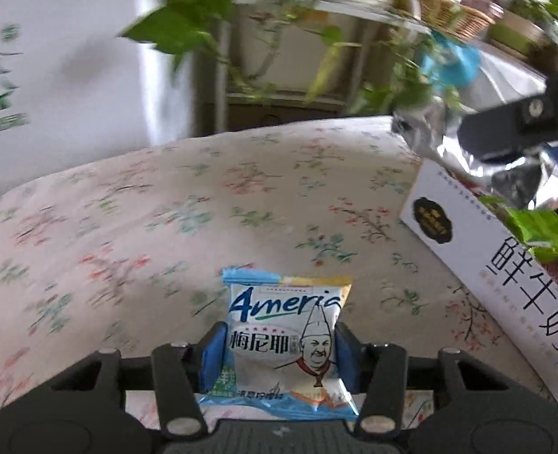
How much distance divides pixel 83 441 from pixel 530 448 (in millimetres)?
88

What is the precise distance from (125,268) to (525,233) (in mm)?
277

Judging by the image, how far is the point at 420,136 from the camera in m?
0.14

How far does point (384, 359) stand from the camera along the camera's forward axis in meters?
0.09

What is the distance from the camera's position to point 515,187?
102 millimetres

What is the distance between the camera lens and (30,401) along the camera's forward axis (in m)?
0.05

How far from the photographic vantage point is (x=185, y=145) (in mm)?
333

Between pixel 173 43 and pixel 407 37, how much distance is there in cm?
26.0

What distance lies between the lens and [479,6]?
0.50 meters

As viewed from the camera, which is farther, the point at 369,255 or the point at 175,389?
the point at 369,255

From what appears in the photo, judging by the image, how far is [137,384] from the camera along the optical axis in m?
0.09

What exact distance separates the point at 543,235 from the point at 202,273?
0.789 ft

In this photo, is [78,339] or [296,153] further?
[296,153]

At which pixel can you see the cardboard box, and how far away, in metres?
[519, 281], 0.170 metres

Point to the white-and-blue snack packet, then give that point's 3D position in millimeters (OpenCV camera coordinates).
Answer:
(285, 335), at (3, 43, 128)

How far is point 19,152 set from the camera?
300 mm

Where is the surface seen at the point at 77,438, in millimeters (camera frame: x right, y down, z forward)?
(-40, 40, 46)

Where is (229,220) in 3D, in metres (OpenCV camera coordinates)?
(-0.038, -0.005, 0.250)

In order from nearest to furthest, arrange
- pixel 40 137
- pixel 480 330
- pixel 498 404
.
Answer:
1. pixel 498 404
2. pixel 480 330
3. pixel 40 137
